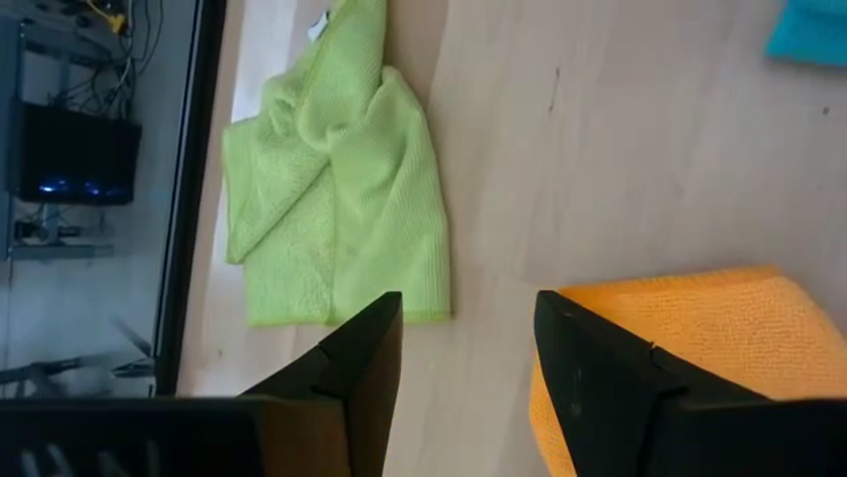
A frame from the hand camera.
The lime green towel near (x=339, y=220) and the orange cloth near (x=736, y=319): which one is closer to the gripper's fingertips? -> The orange cloth
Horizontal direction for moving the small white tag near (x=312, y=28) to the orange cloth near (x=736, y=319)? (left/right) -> Right
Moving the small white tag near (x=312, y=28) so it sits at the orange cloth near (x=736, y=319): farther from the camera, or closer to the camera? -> Closer
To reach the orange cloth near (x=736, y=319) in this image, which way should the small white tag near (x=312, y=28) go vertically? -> Down
